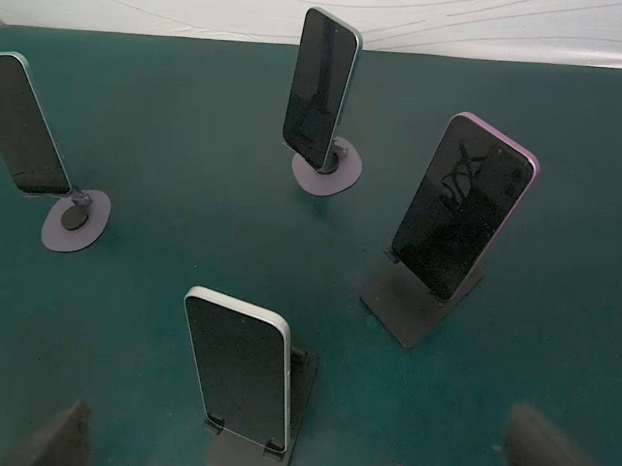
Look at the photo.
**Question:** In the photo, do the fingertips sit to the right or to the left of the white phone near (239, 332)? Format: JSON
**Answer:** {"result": "right"}

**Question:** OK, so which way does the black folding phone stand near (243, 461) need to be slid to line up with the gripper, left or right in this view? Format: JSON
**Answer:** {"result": "right"}

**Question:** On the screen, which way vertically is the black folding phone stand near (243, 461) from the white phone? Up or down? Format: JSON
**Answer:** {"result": "down"}

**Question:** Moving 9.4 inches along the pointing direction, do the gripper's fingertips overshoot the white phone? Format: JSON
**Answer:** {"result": true}

